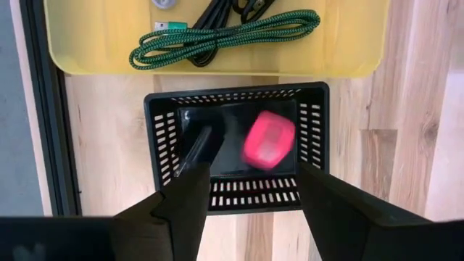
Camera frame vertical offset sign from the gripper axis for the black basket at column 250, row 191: Down
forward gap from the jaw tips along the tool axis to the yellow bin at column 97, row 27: 14.8 cm
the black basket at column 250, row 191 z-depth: 23.8 cm
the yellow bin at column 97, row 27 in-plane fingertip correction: Left: 14.2 cm, up: 7.4 cm
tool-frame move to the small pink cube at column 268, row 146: Right: 2.3 cm, down: 3.4 cm, forward: 11.2 cm
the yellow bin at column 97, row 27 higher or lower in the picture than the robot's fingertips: Higher
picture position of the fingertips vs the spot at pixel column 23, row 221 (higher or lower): Higher
